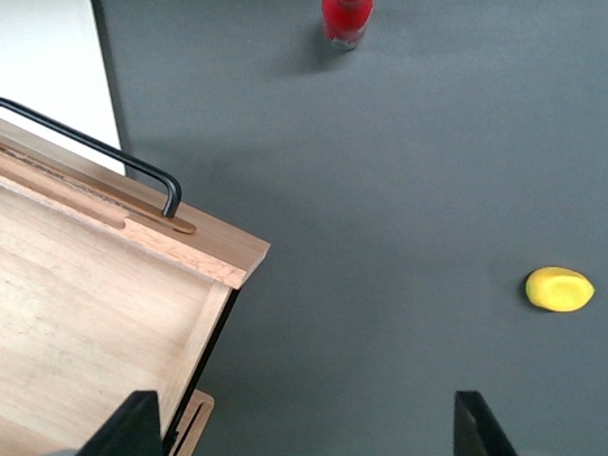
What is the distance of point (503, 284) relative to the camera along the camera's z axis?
2.159 feet

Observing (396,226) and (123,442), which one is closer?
(123,442)

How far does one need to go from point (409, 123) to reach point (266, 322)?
0.323 meters

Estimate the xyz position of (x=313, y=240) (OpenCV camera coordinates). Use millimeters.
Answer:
(13, 16, 660)

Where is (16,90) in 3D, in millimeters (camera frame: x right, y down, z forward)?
(-359, -172, 645)

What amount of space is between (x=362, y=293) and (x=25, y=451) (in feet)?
1.334

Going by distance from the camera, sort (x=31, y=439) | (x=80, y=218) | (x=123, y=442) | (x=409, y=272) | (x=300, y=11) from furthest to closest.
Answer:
(x=409, y=272) > (x=300, y=11) > (x=31, y=439) > (x=80, y=218) > (x=123, y=442)

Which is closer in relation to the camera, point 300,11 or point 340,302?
point 300,11

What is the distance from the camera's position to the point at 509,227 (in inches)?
25.41

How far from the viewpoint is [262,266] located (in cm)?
66.8

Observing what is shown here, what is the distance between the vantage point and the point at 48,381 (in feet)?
1.564

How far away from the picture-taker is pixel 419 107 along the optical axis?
62.7 cm

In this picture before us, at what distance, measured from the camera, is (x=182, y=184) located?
65.5cm

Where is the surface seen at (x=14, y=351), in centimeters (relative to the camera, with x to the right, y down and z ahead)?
(-26.5, 11.3, 47.4)

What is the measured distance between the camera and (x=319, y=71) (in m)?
0.626

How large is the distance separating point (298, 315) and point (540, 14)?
492 mm

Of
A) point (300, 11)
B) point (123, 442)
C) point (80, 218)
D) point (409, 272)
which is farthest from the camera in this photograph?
point (409, 272)

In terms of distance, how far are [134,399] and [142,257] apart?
33.4cm

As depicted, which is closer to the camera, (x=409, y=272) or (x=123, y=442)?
(x=123, y=442)

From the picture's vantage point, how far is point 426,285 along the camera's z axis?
66.3 cm

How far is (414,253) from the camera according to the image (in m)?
0.657

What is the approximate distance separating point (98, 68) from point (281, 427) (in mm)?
534

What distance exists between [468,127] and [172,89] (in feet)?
1.234
